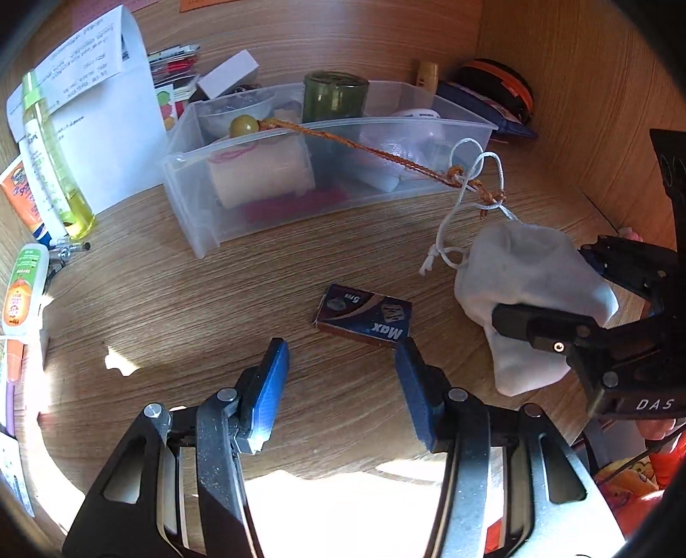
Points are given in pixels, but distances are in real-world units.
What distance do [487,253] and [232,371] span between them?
0.14 metres

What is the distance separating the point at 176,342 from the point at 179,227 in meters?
0.11

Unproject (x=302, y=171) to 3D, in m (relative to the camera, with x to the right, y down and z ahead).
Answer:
(-0.025, -0.066, 0.154)

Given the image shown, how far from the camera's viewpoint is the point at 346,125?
5.40 inches

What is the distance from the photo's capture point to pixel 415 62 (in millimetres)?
345

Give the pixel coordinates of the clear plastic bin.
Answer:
(189, 172)

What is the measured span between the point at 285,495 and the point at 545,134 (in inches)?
21.64

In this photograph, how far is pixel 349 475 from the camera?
0.09 meters

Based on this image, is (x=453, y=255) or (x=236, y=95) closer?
(x=453, y=255)

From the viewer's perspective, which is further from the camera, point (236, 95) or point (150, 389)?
point (236, 95)

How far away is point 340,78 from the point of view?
130 mm

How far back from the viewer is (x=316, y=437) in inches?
4.05

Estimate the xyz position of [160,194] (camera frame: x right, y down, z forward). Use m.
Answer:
(-0.196, -0.089, 0.222)

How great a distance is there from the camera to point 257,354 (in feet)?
0.42

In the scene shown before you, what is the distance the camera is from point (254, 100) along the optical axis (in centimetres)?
22.4

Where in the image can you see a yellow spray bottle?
(56, 172)

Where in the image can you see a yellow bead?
(245, 126)

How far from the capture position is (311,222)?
0.19 metres

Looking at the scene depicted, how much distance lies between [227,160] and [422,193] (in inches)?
6.33

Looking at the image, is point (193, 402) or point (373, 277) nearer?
point (193, 402)
